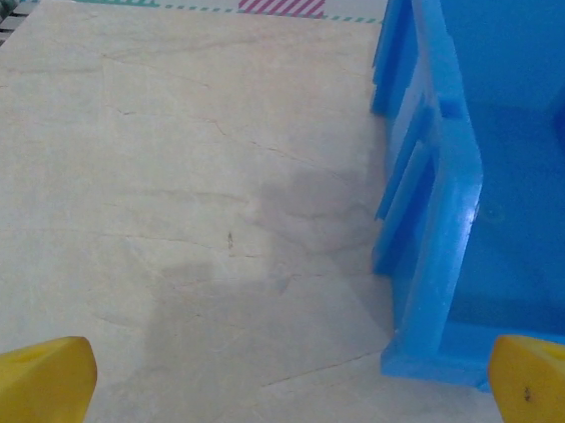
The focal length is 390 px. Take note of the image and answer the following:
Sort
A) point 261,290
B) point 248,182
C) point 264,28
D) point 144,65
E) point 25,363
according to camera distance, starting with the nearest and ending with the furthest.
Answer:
point 25,363 < point 261,290 < point 248,182 < point 144,65 < point 264,28

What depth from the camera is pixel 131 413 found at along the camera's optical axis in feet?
0.568

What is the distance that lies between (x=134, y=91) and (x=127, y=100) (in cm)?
1.1

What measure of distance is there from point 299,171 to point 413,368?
146 mm

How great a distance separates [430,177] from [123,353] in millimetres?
160

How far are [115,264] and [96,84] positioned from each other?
16.7cm

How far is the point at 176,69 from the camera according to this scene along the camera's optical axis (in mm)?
323

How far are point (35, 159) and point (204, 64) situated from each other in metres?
0.149

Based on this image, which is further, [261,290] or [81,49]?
[81,49]

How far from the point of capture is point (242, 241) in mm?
228

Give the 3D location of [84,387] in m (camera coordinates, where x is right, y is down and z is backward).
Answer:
(-0.046, 0.041, -0.090)

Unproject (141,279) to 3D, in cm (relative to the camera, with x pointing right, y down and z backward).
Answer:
(-7.5, 3.7, -21.1)

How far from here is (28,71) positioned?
31.5 centimetres

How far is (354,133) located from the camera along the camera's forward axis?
28.5 cm

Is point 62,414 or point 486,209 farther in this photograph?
point 486,209

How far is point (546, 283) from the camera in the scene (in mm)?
214

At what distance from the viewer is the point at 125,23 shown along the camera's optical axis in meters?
0.361

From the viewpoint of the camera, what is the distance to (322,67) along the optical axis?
1.085ft

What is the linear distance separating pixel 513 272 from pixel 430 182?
114 mm

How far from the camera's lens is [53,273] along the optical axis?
21.2 centimetres

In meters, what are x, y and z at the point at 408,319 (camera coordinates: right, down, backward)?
(0.044, 0.038, -0.137)

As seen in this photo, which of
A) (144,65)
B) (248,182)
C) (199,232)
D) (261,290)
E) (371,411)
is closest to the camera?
(371,411)

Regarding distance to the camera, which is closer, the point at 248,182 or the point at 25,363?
the point at 25,363
